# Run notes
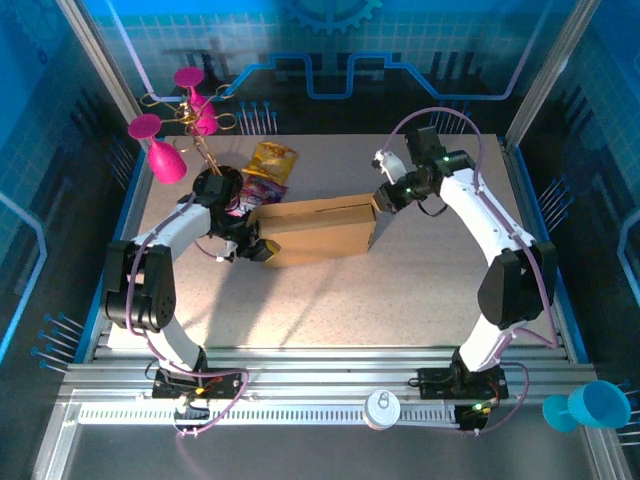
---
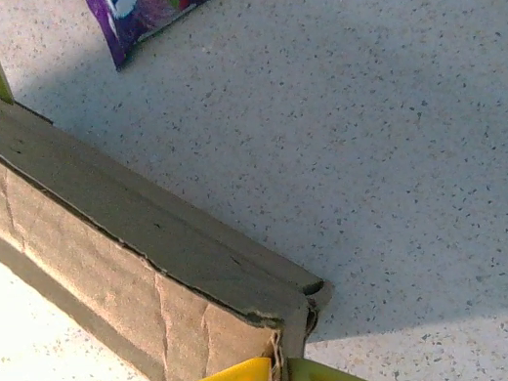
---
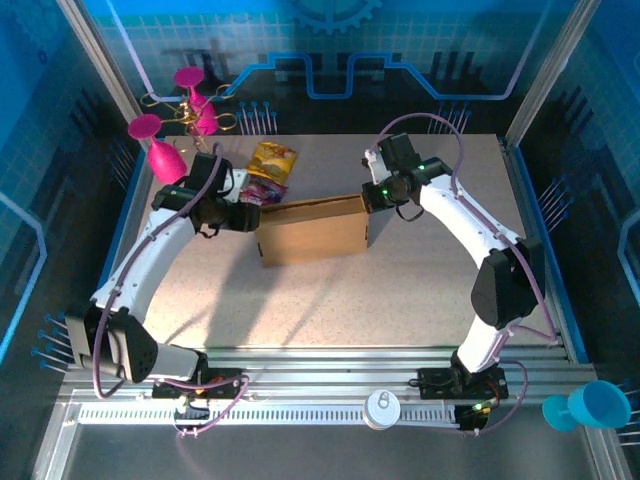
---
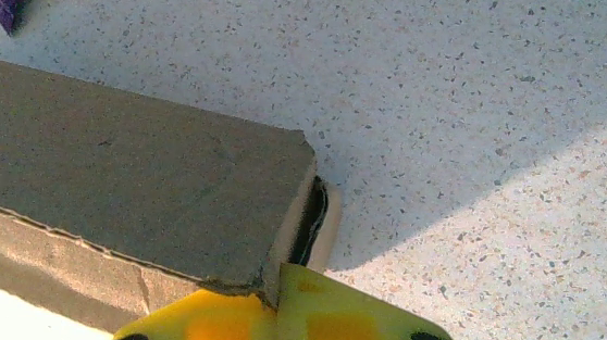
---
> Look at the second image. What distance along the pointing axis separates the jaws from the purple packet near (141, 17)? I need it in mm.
299
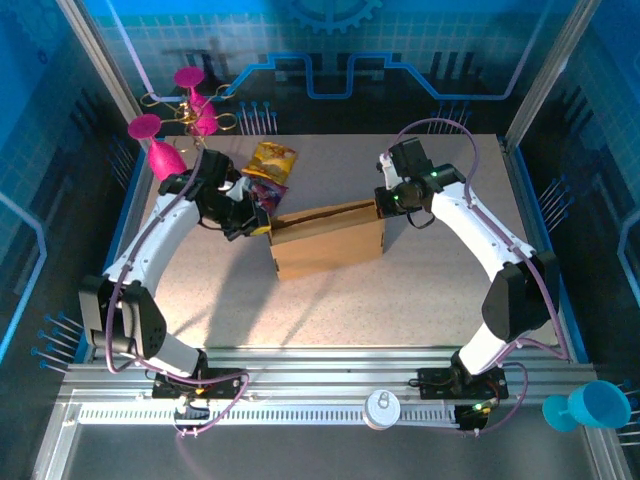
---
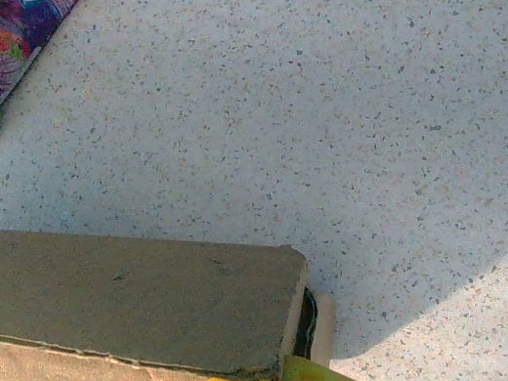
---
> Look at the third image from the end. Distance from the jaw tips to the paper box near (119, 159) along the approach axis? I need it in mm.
18
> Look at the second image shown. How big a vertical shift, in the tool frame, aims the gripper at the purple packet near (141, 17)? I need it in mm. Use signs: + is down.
-96
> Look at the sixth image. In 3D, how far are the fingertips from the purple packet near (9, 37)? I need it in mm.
341
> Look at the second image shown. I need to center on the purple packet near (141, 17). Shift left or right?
left
